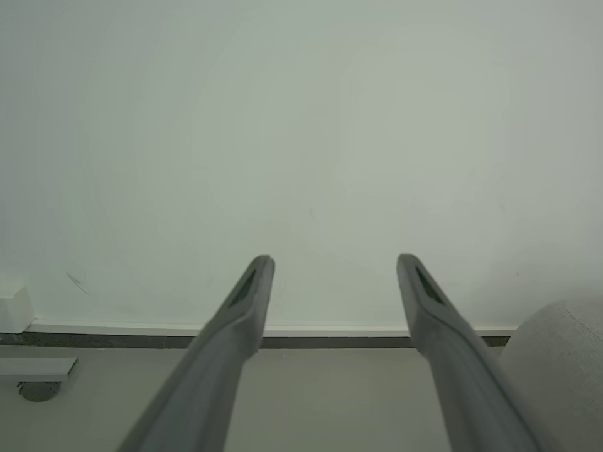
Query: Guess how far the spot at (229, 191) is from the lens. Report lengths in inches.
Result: ~24.1 inches
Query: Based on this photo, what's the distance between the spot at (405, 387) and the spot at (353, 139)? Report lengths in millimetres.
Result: ~594 millimetres
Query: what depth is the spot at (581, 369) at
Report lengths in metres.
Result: ~0.417 metres
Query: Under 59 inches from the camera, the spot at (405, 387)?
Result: Yes
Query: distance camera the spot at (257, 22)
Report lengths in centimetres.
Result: ~50.8 centimetres
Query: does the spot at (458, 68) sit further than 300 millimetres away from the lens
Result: Yes
